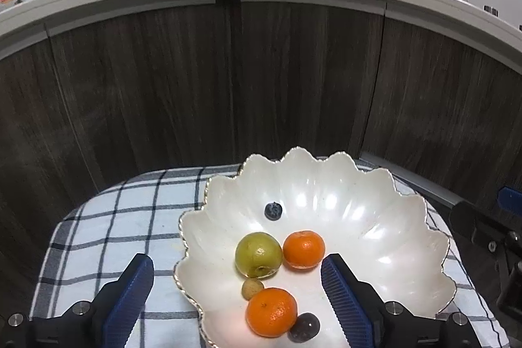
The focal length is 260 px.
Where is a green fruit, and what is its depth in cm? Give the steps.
Position in the image: (258, 255)
Edge pixels: (234, 256), (282, 256)
Apparent size = 282 - 234 = 48 px
Actual size: about 4.8 cm
Depth = focal length * actual size / apparent size = 260 * 4.8 / 48 = 26.0 cm
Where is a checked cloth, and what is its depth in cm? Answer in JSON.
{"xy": [116, 239], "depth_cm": 30.7}
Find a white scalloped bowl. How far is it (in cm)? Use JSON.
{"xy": [385, 239], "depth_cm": 27.6}
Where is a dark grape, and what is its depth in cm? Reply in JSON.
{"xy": [304, 327], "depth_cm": 19.6}
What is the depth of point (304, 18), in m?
0.441
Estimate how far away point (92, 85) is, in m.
0.385
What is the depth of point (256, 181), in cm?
31.9
